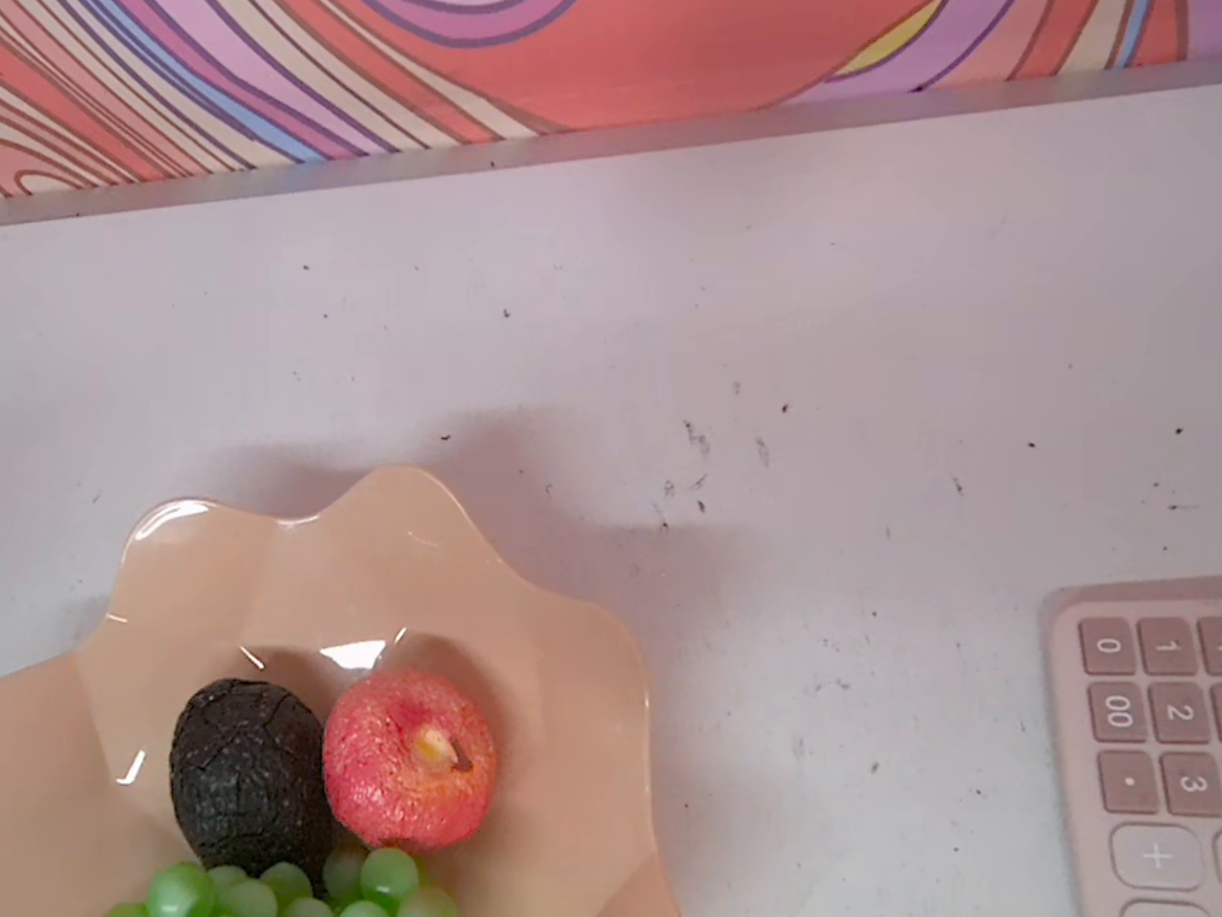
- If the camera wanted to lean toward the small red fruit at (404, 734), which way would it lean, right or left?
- Left.
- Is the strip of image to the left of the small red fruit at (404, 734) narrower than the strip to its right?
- Yes.
